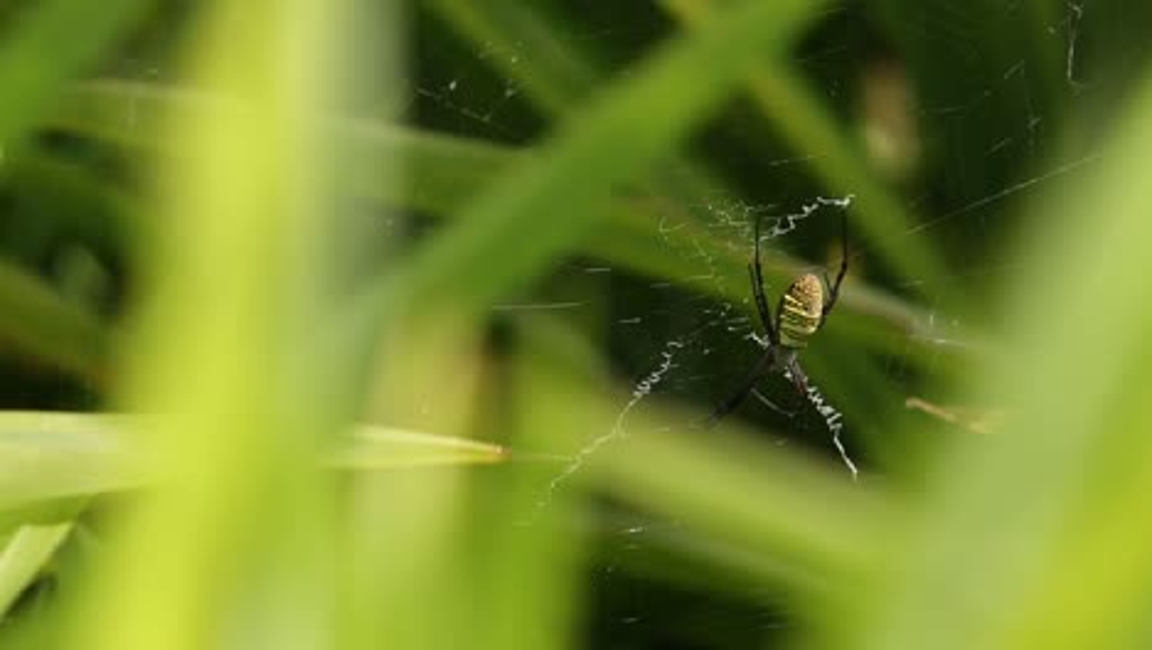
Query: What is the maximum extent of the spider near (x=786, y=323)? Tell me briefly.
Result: 0.041 metres or so.
